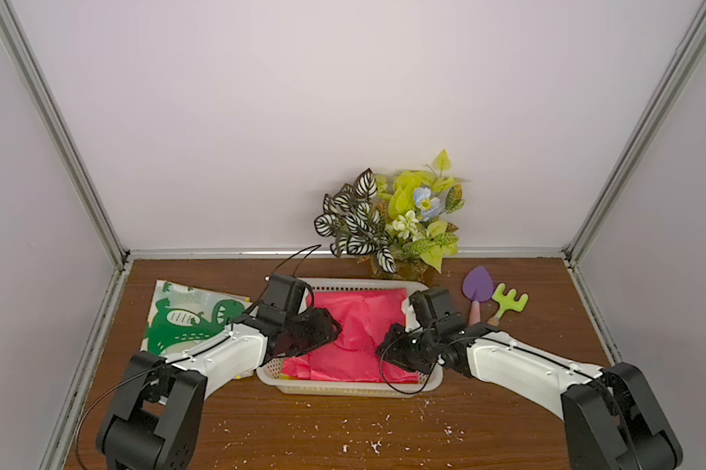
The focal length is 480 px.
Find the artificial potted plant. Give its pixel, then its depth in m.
(401, 223), 0.960 m
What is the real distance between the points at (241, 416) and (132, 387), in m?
0.45
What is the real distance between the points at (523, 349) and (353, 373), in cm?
35.4
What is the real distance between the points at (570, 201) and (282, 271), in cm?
75.1
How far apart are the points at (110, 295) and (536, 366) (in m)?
1.03
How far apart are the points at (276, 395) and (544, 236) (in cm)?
79.1
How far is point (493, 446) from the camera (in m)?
0.92
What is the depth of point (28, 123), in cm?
92.7
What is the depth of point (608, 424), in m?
0.49
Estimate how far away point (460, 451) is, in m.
0.91
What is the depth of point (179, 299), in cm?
106.2
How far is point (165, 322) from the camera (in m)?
1.02
